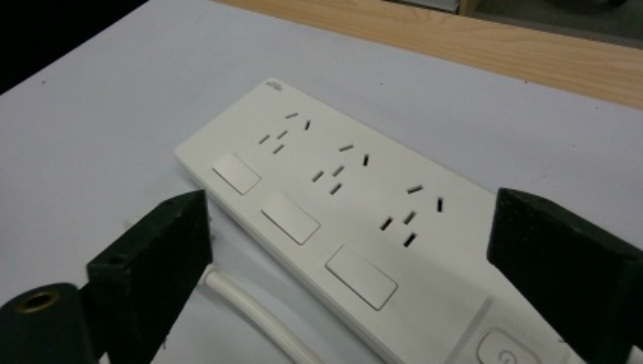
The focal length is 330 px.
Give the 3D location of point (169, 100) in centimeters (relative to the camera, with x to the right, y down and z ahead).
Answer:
(-12.5, -6.6, 27.0)

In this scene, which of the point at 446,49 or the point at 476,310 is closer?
the point at 476,310

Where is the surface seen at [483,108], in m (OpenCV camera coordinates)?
(0.106, -0.048, 0.215)

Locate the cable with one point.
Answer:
(250, 311)

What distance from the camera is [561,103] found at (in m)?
0.207

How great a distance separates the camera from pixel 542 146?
19.1cm

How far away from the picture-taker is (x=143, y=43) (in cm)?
33.1

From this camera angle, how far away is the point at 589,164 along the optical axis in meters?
0.180

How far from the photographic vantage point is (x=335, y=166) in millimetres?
174

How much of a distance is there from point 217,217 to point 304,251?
0.073m

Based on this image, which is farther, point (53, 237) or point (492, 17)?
point (492, 17)

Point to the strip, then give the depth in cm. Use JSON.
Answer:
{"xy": [341, 205], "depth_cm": 16.0}

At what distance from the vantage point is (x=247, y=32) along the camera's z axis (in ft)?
1.024

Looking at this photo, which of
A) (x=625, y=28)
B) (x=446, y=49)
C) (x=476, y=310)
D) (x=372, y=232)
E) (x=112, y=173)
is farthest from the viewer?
(x=625, y=28)

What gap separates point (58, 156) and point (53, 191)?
0.036 meters

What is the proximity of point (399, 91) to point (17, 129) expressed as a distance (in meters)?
0.318

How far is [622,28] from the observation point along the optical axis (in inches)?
45.07

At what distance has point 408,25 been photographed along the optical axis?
317mm

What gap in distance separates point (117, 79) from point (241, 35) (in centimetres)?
12.1
